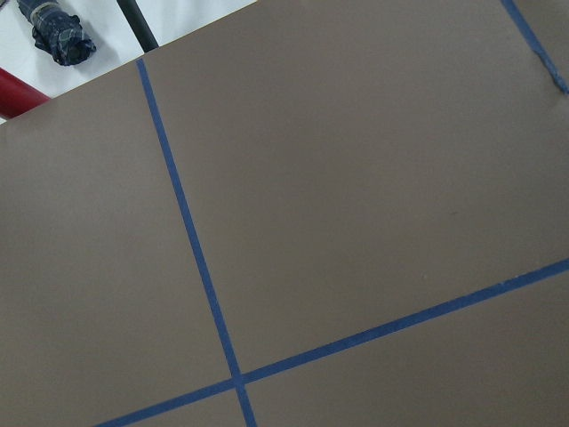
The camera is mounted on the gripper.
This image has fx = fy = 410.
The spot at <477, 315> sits 38.0 centimetres from the camera.
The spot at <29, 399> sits 45.7 centimetres from the camera.
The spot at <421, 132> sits 42.2 centimetres from the camera.
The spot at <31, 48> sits 68.4 centimetres from the camera.
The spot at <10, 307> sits 48.4 centimetres from the camera.
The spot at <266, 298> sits 42.3 centimetres from the camera.
